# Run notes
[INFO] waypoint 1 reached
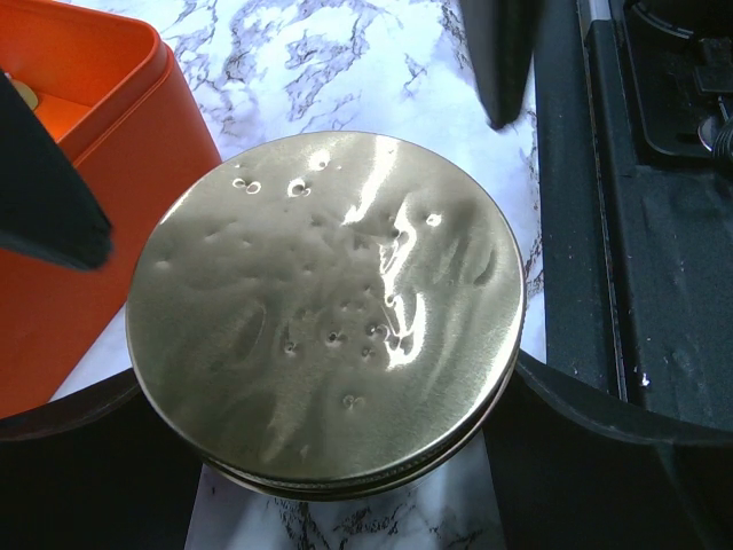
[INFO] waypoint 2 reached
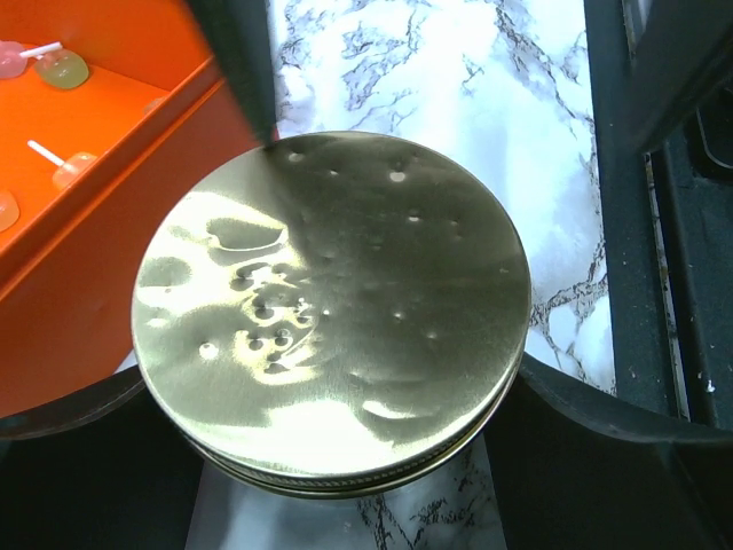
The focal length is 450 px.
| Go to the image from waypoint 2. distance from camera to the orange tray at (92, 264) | 4.9 inches |
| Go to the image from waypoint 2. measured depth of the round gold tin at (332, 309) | 3.4 inches |
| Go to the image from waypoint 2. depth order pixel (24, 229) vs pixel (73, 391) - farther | pixel (73, 391) |
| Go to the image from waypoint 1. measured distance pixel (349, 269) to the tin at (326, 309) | 0.4 inches |
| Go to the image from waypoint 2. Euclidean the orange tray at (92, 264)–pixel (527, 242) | 5.9 inches |
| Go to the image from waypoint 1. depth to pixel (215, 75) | 9.4 inches |
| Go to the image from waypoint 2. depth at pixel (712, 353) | 6.1 inches |
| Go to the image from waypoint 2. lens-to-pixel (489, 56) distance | 9.3 inches |
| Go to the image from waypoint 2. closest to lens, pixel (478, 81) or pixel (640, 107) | pixel (640, 107) |
